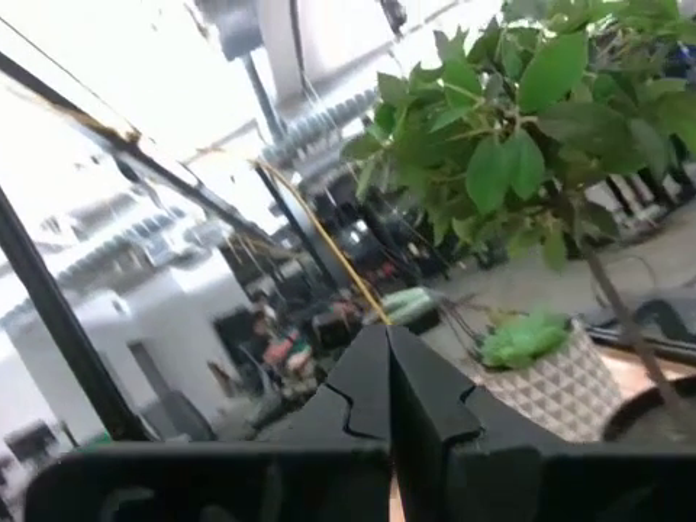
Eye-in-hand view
Which object lies further away from the lens, pixel 331,125 or pixel 651,144?
Answer:
pixel 331,125
Could you estimate how far pixel 380,411 is from the camera, in centimetres? Number only.
Answer:
7
depth of pixel 177,258
(Unit: centimetres) Number only.
Answer:
478
